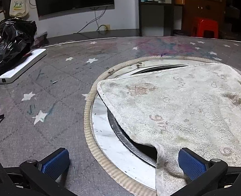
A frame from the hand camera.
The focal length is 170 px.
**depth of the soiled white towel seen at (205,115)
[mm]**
I'd estimate 188 millimeters.

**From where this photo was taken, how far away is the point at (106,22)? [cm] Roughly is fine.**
Somewhere near 211 centimeters.

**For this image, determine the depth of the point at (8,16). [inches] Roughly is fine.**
That's 64 inches.

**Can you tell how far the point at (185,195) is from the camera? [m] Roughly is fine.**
Somewhere near 0.06 meters.

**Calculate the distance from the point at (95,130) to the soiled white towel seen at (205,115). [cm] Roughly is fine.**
Approximately 13 centimeters.

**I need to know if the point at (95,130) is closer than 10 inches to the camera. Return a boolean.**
true

